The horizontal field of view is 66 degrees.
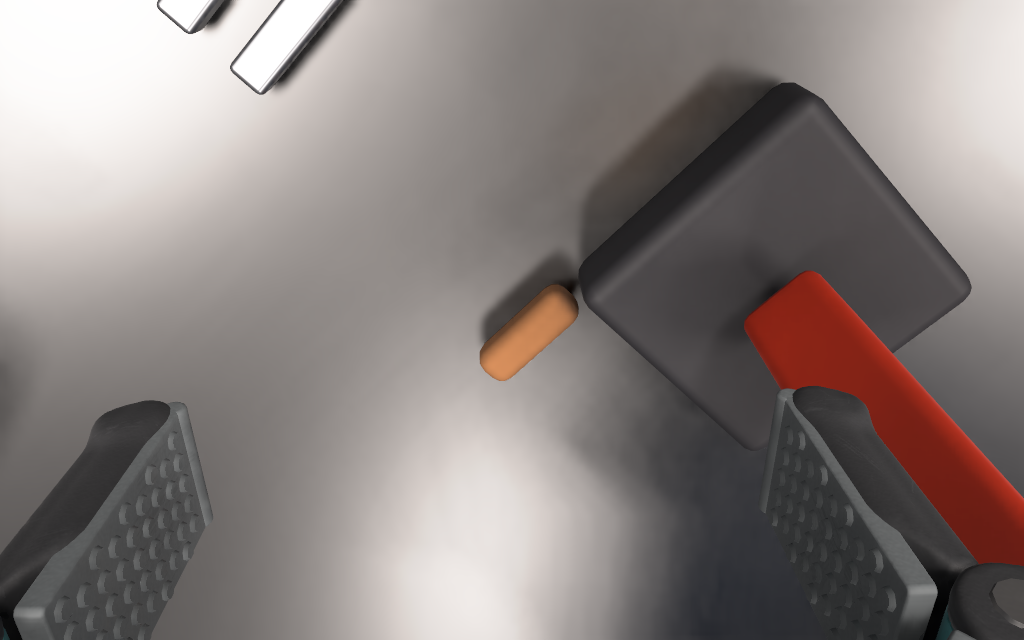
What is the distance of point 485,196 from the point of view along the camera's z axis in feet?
0.827

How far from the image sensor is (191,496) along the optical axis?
128 millimetres

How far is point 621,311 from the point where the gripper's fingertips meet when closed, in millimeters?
116

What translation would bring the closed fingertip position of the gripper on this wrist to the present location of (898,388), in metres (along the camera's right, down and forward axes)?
(0.088, -0.008, 0.033)

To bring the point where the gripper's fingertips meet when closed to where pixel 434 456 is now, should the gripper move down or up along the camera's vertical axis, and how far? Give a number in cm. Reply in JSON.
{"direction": "down", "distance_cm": 3.0}

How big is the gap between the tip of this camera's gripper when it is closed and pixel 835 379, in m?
0.095

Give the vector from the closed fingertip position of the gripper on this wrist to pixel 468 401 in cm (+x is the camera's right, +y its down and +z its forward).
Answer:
(-1.1, 0.8, 15.4)

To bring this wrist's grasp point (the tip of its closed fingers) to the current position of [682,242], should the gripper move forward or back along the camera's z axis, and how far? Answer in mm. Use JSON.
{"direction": "forward", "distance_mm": 97}

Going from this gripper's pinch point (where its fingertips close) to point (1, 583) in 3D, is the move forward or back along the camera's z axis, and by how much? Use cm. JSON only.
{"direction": "back", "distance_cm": 4.2}

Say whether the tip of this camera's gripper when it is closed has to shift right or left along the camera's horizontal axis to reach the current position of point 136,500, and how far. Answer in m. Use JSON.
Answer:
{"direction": "left", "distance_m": 0.049}

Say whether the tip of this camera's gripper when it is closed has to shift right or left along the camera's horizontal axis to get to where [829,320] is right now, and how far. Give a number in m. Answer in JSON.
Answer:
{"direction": "right", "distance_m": 0.085}

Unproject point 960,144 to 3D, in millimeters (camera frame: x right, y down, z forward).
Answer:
(143, -56, 248)

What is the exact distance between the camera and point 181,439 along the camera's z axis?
126mm

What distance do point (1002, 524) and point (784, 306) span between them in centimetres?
9.2

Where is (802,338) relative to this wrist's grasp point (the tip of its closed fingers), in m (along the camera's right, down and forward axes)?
(0.080, -0.018, 0.067)

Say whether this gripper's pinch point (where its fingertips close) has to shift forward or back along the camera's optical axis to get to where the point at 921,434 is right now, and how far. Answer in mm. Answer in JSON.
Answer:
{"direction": "forward", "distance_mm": 21}

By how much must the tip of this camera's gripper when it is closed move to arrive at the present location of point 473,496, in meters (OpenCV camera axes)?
(-0.011, 0.047, 0.175)

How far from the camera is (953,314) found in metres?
0.277
